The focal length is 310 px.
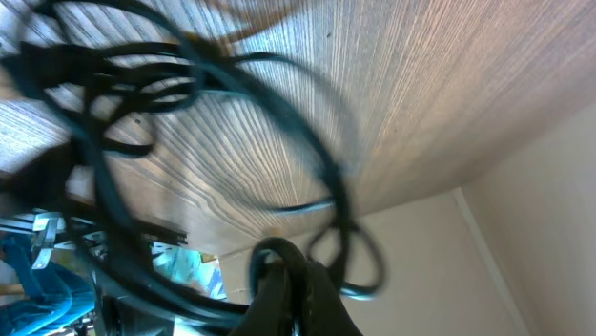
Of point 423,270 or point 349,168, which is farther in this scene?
point 423,270

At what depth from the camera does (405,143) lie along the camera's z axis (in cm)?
44.3

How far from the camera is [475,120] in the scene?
437 millimetres

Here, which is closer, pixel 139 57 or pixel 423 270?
pixel 139 57

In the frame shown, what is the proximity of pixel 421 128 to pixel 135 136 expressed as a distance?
332 mm

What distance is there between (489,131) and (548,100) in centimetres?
8.7

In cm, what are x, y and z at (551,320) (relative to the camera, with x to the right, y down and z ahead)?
(62.4, 37.4, 74.8)

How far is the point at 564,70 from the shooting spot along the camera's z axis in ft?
1.189

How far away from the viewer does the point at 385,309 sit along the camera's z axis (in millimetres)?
847

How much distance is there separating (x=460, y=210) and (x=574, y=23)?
2.430ft

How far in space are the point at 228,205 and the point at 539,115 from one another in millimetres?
531

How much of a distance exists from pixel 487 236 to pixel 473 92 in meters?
0.707

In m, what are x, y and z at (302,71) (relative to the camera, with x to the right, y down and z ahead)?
(0.004, -0.073, 0.232)

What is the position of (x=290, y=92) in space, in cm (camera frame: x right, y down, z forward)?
(-0.6, -6.2, 25.3)

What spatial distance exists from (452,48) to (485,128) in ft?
0.935

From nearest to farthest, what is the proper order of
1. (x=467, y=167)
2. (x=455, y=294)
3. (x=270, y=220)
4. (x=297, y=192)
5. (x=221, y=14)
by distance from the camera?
1. (x=221, y=14)
2. (x=297, y=192)
3. (x=270, y=220)
4. (x=467, y=167)
5. (x=455, y=294)

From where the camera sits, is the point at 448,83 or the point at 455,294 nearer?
the point at 448,83

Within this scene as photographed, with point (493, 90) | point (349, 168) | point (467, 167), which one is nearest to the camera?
point (493, 90)

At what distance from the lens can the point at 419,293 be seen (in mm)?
857

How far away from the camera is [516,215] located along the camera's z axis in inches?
30.14

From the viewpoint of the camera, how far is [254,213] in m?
0.571

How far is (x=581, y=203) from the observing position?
1.919 feet

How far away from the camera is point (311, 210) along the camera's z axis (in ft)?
2.261
